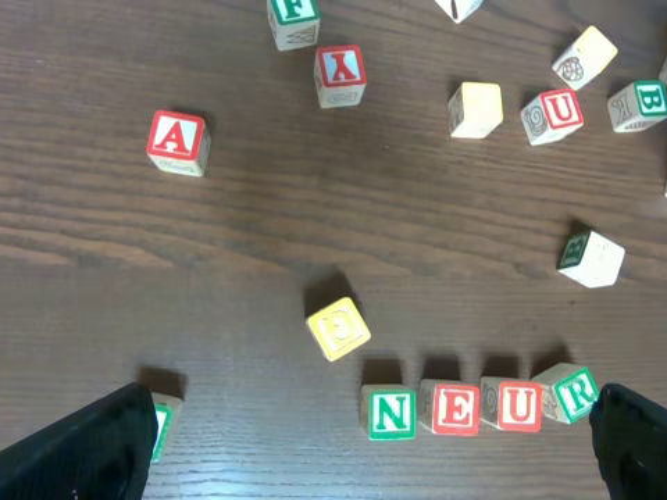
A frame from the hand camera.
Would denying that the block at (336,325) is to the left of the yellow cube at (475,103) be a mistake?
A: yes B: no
A
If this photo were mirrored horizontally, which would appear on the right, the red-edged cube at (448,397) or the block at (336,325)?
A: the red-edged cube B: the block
B
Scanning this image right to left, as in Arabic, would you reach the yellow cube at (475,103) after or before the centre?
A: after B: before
B
